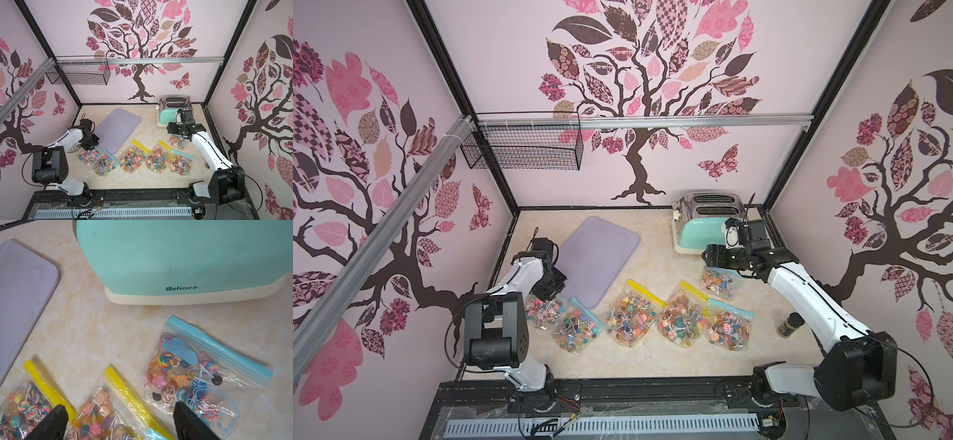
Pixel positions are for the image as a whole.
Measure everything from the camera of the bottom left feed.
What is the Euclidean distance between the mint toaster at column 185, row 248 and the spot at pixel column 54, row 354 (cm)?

approx. 31.3 cm

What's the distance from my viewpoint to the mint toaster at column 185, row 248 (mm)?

approx. 151 mm

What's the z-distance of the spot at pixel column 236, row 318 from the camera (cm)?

approx. 26.7 cm

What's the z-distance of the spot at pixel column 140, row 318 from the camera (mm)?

approx. 285 mm

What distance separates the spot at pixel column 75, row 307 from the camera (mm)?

approx. 306 mm

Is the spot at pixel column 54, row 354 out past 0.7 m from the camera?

nope

